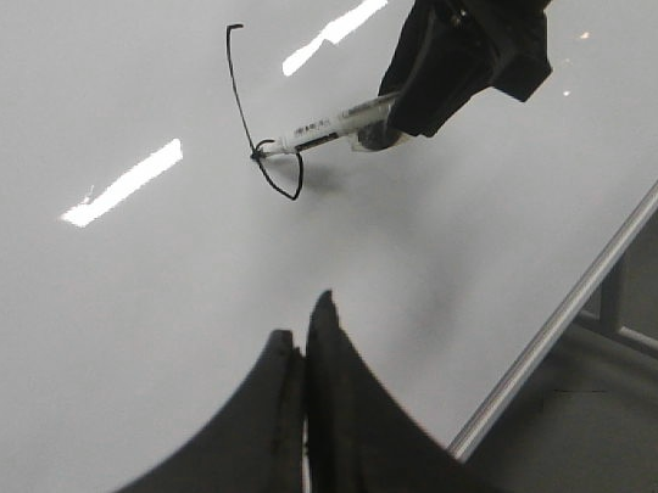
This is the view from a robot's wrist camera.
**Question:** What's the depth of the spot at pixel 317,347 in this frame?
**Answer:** 4.5 in.

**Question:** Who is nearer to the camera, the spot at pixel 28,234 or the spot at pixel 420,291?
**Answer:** The spot at pixel 28,234.

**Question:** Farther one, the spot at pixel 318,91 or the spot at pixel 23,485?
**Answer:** The spot at pixel 318,91.

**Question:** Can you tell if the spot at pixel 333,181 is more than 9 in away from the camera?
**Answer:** Yep.

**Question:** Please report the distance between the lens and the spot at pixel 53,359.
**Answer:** 12.6 in.

